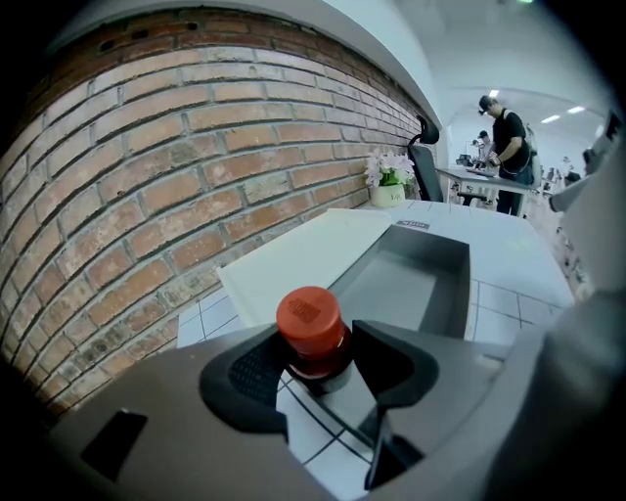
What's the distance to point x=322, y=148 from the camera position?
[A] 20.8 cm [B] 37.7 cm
[B]
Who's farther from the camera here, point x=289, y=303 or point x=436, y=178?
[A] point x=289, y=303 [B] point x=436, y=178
[B]
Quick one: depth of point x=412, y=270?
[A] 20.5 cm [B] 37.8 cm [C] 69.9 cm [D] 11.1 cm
[A]
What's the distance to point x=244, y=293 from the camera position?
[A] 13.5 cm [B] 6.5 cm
[A]
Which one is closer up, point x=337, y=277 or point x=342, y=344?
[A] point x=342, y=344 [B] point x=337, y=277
[A]
